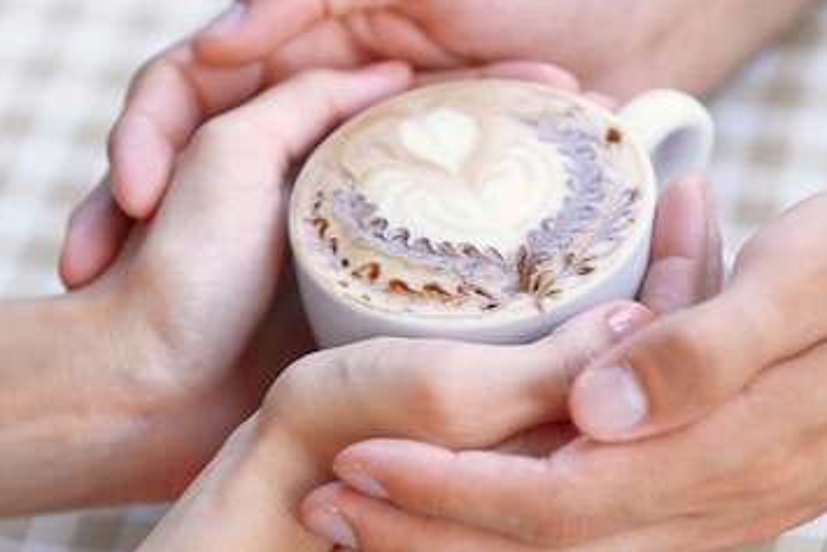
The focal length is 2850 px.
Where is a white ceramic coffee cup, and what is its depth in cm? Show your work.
Location: (467, 206)
Edges: (294, 262), (714, 131)
Apparent size = √((714 − 294)² + (262 − 131)²) = 440 px
Real size ≈ 11.0 cm
Distance from the camera = focal length × real size / apparent size = 2850 × 11.0 / 440 = 71.2 cm
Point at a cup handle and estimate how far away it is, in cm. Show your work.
Location: (672, 131)
Edges: (637, 96), (707, 168)
Apparent size = √((707 − 637)² + (168 − 96)²) = 100 px
Real size ≈ 2.6 cm
Distance from the camera = focal length × real size / apparent size = 2850 × 2.6 / 100 = 74.1 cm
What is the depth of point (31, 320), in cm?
74.5
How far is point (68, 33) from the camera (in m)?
0.89
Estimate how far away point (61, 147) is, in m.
0.86
